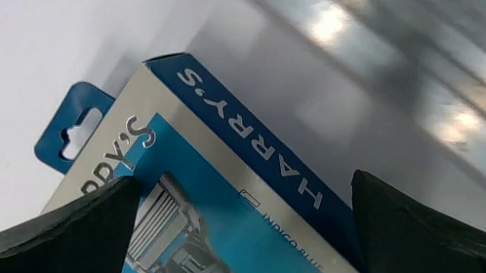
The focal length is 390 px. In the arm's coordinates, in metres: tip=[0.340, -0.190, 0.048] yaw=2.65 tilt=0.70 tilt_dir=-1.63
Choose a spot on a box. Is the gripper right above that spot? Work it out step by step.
Box: at (243, 265)
Spot straight below the gripper: (244, 181)
Gap right in the picture ≈ 0.004 m
Gap up in the picture ≈ -0.029 m
Picture right, in the arm's axes = (cos(yaw), sin(yaw)) = (cos(2.65), sin(2.65)) = (-0.882, 0.472)
Picture up, in the arm's axes = (-sin(yaw), cos(yaw)) = (-0.472, -0.882)
Move = gap right × picture right + gap up × picture up = 0.004 × (-0.882, 0.472) + (-0.029) × (-0.472, -0.882) = (0.010, 0.027) m
Target = tip + move = (0.340, -0.190) + (0.010, 0.027) = (0.350, -0.163) m
Length of the move = √(0.010² + 0.027²) = 0.029 m
Lined up (within 0.02 m)? 0.029 ≥ 0.02, so no
